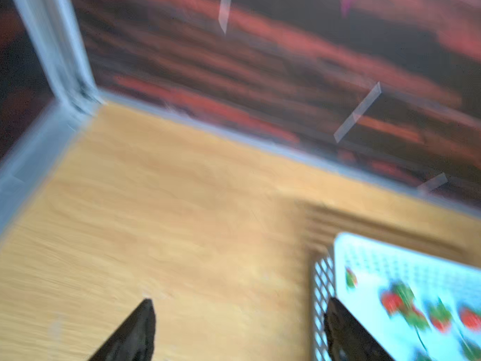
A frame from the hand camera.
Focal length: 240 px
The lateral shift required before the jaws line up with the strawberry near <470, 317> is 13.7 in to the right.
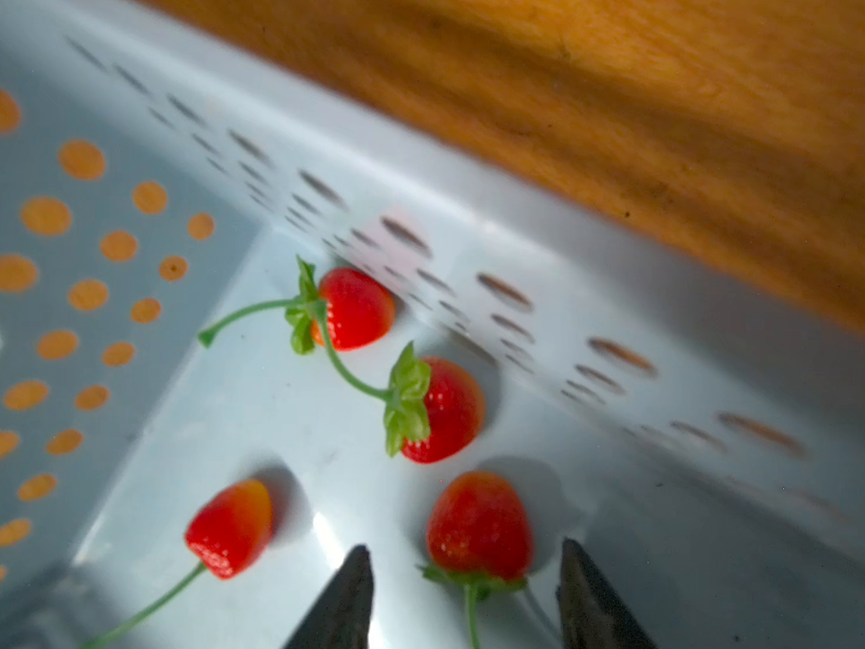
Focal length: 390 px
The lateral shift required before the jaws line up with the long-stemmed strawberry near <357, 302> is 1.1 in to the left.
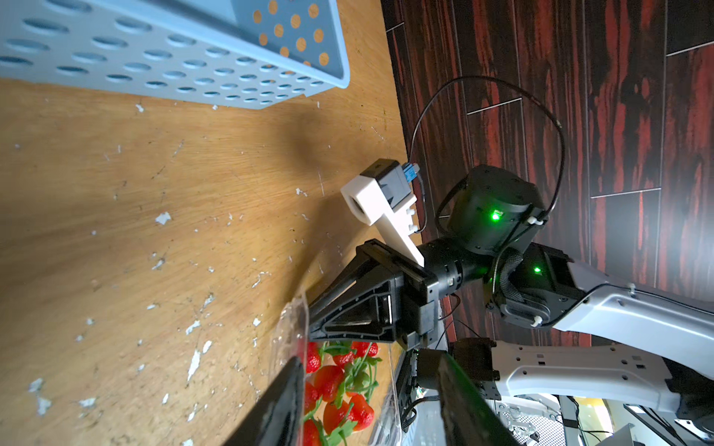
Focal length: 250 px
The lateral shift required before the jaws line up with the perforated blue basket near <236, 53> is 2.2 in to the left.
